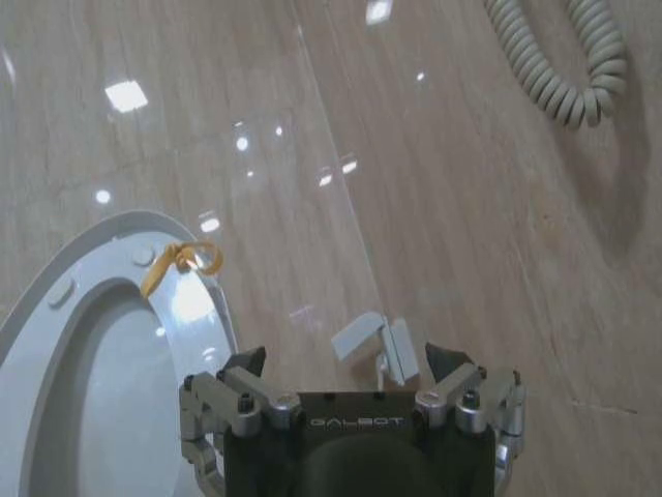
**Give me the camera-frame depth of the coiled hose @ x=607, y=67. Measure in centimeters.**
18.6 cm

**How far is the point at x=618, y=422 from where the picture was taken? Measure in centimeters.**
26.6 cm

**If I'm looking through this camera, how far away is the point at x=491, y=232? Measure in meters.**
0.368 m

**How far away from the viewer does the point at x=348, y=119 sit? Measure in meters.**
0.777 m

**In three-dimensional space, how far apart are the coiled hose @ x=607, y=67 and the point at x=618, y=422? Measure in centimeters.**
21.0 cm

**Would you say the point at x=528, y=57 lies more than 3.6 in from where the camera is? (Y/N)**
Y

